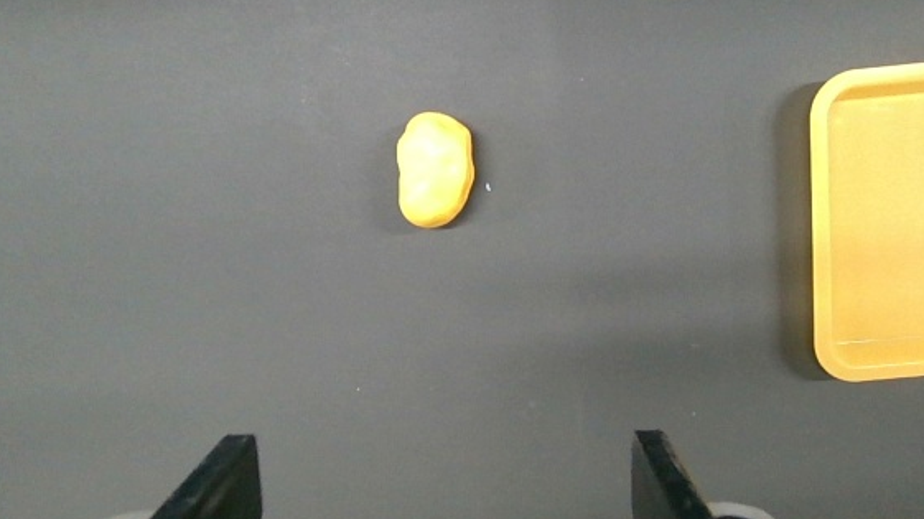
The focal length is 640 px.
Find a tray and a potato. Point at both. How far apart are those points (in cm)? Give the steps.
Tray: at (919, 218), depth ≈ 54.4 cm
Potato: at (435, 172), depth ≈ 49.9 cm
Offset in the image plane ≈ 41.3 cm
Depth offset = 54.4 − 49.9 = 4.5 cm
Distance = √(offset in the image plane² + depth offset²) = √(41.3² + 4.5²) = 41.5 cm
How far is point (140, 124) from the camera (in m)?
0.553
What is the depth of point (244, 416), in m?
0.593
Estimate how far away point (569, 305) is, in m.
0.569
